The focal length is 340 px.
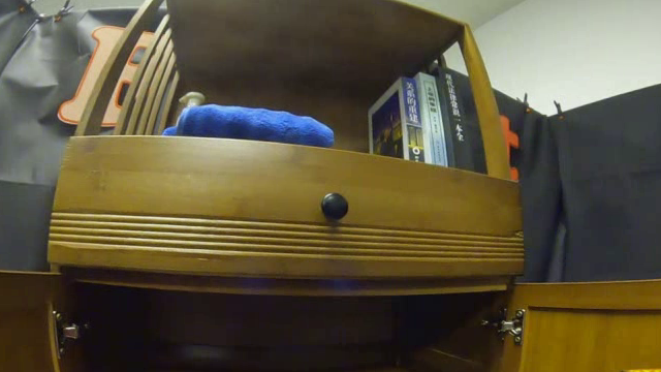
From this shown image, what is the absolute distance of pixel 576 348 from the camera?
0.243 meters

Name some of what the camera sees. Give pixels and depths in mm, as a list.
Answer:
- folded blue towel (253,124): 368 mm
- round black knob (335,206): 314 mm
- wooden shoe cabinet (284,207): 313 mm

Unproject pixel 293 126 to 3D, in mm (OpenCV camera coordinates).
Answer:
(-43, -81, 386)

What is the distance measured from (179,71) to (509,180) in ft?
2.573

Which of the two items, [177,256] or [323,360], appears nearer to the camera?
[177,256]

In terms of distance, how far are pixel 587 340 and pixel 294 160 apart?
1.261 feet

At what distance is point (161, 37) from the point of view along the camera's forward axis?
553mm

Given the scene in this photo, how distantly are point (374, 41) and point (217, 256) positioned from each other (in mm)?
618

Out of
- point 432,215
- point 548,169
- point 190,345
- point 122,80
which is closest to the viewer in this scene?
point 432,215

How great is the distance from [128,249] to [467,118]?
22.66 inches

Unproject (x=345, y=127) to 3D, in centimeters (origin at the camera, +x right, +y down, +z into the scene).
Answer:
(3.7, -16.6, 81.1)

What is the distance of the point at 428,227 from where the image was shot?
0.354 meters

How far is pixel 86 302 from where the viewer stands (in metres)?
0.287

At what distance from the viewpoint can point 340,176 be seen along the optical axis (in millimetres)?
345

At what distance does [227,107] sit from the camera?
1.231 feet

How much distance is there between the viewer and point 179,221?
0.907ft

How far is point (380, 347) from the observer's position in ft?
2.005

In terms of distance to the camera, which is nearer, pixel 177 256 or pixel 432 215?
pixel 177 256
